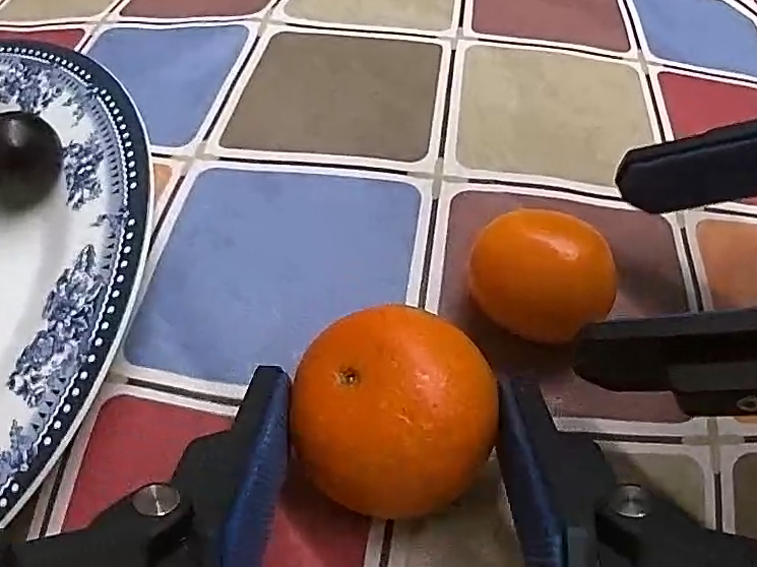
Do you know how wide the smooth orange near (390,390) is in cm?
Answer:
3.7
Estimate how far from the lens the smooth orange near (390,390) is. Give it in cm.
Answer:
10.4
